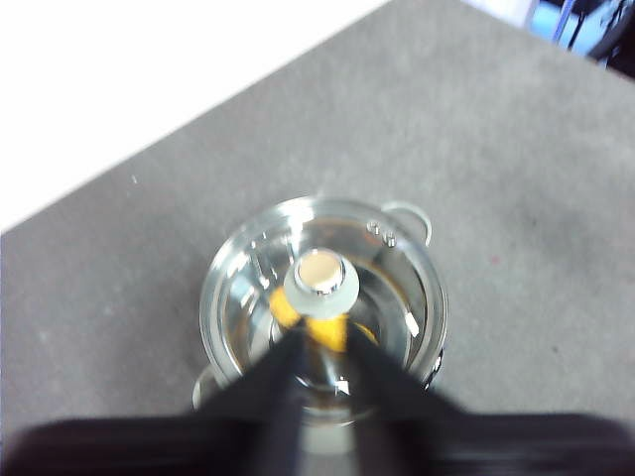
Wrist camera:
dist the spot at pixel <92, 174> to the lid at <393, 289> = 51.9 cm
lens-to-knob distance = 39.4 cm
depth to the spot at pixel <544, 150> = 71.9 cm
